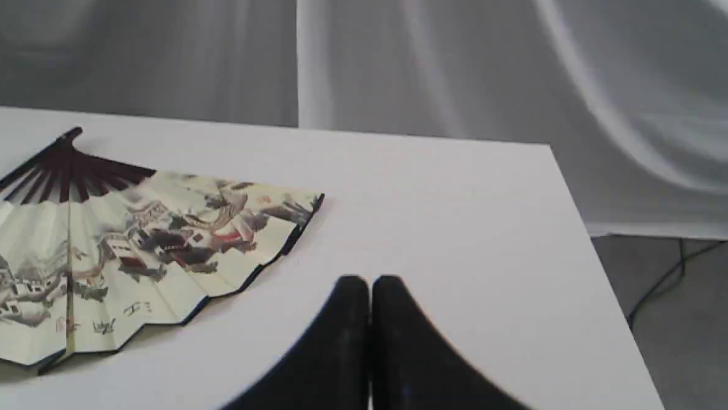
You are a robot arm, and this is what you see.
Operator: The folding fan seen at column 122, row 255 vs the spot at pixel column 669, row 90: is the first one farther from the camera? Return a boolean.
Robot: False
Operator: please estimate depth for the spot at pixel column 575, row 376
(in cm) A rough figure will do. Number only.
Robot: 45
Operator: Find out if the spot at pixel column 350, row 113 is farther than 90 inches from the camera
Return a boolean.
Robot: False
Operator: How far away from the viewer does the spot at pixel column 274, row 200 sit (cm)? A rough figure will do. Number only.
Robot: 59
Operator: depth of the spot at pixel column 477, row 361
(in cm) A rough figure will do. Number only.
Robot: 46
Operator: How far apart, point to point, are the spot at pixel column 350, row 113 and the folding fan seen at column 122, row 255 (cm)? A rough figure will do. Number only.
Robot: 54
